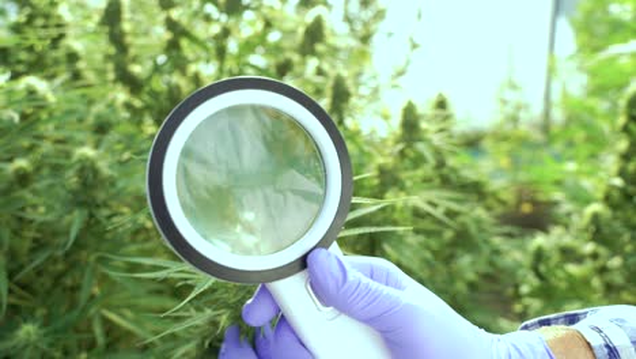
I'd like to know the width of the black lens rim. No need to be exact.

Probably around 106 mm.

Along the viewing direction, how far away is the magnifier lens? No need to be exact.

Around 632 mm.

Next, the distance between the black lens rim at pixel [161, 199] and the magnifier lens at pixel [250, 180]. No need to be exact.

Roughly 58 mm.

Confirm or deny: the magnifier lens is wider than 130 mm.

No

